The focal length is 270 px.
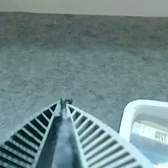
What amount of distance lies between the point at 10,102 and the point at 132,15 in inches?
11.23

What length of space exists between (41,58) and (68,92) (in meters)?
0.081

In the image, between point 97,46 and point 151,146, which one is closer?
point 151,146

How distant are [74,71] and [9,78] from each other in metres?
0.088

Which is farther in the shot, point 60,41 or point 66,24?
point 66,24

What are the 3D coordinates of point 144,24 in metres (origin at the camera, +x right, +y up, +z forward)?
(0.107, 0.105, 0.477)

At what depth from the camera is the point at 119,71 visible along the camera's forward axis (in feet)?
1.250

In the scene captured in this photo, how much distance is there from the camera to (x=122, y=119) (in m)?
0.296

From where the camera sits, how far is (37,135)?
0.109 metres

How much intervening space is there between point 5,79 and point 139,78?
0.592 ft

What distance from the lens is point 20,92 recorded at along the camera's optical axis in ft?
1.127

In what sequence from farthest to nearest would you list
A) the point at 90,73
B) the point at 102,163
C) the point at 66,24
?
the point at 66,24
the point at 90,73
the point at 102,163

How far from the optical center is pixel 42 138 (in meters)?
0.108

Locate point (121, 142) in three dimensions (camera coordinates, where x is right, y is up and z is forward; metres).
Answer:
(0.014, -0.021, 0.102)

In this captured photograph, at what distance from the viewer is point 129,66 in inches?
15.34

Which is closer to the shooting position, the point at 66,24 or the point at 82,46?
the point at 82,46

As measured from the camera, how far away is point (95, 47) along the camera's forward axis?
42.0 centimetres

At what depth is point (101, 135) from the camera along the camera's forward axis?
108 millimetres

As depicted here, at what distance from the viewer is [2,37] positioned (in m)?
0.430

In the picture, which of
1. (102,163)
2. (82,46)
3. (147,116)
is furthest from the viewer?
(82,46)

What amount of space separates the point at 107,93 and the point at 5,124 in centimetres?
12.9

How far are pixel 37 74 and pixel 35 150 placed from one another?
27.4cm

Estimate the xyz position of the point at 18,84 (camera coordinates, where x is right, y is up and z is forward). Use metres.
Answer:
(-0.086, 0.000, 0.353)
